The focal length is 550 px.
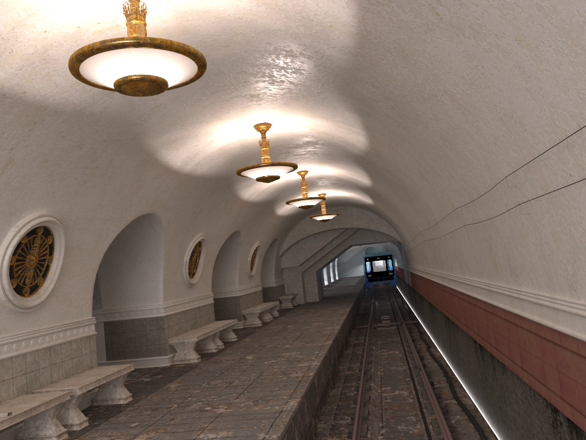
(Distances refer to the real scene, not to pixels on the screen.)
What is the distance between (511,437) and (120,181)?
628 cm

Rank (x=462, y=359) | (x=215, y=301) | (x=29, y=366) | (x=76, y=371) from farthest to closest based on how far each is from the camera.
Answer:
(x=215, y=301) → (x=462, y=359) → (x=76, y=371) → (x=29, y=366)

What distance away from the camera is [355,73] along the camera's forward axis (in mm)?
5645

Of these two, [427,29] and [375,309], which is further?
[375,309]

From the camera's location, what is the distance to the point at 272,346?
11968mm

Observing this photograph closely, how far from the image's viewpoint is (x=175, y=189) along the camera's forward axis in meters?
9.80

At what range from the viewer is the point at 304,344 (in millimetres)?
11723

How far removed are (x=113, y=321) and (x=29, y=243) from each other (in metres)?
4.31

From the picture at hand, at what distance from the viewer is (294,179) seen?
14640 mm

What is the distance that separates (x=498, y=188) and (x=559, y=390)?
171cm

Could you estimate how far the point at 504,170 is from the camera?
4362 millimetres

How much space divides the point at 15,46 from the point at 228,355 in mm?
8103

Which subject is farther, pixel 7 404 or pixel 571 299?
pixel 7 404

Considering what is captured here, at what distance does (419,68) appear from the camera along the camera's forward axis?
4406 mm

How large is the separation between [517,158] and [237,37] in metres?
2.98

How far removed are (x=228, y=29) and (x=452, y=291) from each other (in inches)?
269

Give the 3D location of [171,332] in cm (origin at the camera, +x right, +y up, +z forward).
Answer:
(-247, -229, 1115)

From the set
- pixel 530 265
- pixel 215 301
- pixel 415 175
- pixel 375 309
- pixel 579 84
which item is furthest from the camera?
pixel 375 309

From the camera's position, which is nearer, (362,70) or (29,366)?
(362,70)

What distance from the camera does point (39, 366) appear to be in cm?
685

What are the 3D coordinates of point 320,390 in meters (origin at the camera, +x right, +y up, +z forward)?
(0.44, -2.76, 8.89)

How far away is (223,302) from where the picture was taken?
16.9m

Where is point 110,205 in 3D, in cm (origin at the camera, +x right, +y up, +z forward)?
(-270, 21, 807)
